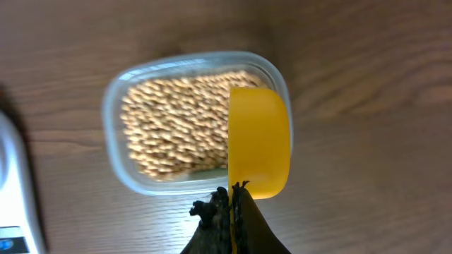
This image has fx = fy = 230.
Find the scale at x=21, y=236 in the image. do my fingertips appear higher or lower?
higher
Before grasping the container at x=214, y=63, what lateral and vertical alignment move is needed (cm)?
0.9cm left, then 3.8cm up
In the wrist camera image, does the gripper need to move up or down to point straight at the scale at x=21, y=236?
down
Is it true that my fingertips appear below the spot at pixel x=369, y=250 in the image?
no
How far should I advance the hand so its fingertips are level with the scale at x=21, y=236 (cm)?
12.2cm
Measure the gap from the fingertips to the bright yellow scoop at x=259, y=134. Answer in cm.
4.0cm
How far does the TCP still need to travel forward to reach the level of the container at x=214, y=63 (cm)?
13.0cm
